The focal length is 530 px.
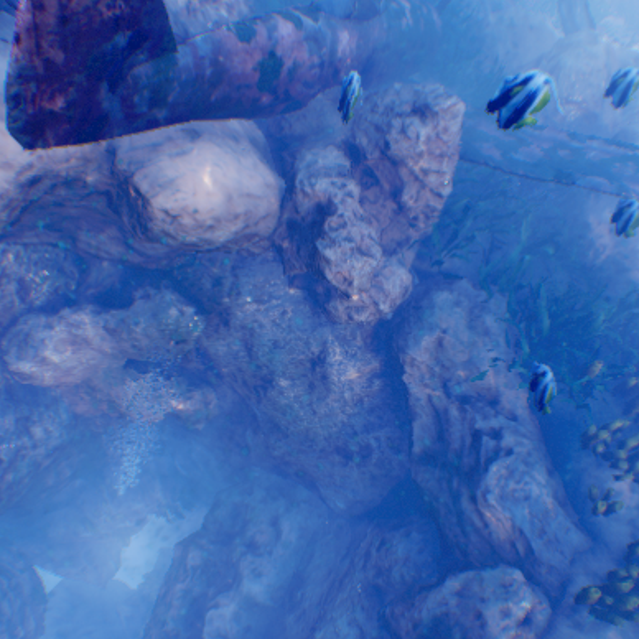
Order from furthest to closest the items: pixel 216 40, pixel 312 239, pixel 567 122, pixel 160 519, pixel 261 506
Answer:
pixel 160 519, pixel 567 122, pixel 261 506, pixel 312 239, pixel 216 40

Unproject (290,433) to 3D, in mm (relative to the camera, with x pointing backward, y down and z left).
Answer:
(-10134, 2273, 544)

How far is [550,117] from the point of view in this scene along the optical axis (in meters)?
12.8

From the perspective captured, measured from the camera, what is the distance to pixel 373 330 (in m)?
9.44

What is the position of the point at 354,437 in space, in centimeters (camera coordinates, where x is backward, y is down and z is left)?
(-984, 228, -69)

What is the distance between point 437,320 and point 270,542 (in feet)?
21.0

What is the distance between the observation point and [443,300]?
909 cm

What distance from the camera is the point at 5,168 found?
6526mm

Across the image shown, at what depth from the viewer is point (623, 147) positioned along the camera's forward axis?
10244 mm

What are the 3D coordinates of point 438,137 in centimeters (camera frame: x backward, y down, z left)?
(-788, -259, -175)

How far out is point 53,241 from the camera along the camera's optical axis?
8.55m

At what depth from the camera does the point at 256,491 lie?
39.6ft

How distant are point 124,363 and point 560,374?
24.5 ft

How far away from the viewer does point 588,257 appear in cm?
1128

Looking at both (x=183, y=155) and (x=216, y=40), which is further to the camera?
(x=183, y=155)

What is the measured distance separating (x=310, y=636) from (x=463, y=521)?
3.56 metres

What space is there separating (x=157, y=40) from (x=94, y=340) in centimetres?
496

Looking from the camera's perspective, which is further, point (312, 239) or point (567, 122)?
point (567, 122)

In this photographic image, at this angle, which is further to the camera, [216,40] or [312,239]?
[312,239]

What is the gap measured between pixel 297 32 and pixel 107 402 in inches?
267

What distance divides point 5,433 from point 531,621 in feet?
29.2

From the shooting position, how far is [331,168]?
800 centimetres

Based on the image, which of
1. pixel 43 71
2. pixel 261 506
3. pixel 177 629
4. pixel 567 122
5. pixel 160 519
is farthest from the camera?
pixel 160 519
